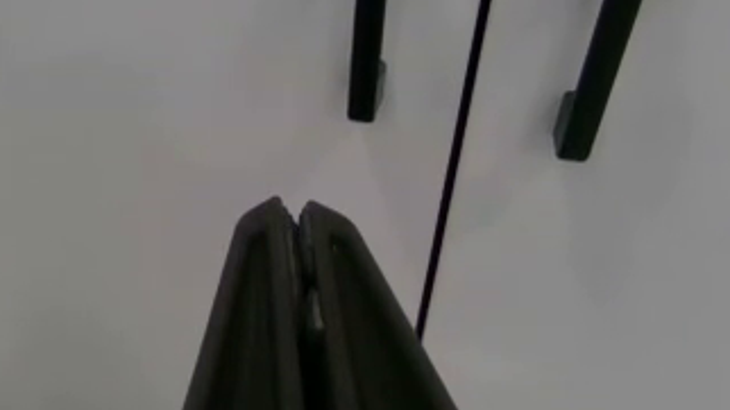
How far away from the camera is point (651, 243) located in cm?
29.5

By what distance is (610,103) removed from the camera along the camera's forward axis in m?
0.26

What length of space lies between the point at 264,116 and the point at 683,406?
0.736 ft

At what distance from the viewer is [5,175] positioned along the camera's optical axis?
35.4 cm

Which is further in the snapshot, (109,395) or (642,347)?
(109,395)

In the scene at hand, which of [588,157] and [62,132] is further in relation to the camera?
[62,132]

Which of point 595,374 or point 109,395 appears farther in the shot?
point 109,395

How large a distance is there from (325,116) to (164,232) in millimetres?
118

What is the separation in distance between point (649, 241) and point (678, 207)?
1.8cm

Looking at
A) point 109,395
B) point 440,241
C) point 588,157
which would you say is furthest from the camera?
point 109,395

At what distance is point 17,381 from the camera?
460 mm

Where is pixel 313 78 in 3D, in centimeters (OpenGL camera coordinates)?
(-2.1, 4.9, -28.7)

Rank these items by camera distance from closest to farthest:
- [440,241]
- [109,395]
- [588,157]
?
[588,157] → [440,241] → [109,395]

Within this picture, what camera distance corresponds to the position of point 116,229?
0.36 metres

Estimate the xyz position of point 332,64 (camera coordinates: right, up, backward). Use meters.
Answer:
(-0.014, 0.053, -0.283)

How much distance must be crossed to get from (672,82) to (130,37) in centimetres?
20.3

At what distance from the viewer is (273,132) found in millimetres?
306

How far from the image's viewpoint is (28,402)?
473 mm

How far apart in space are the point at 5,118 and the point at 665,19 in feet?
0.92

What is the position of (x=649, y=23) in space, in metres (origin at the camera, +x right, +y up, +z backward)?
(0.087, 0.056, -0.247)

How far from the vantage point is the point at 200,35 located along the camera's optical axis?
0.949ft

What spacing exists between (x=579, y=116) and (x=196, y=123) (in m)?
0.16

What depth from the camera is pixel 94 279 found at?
39.0cm
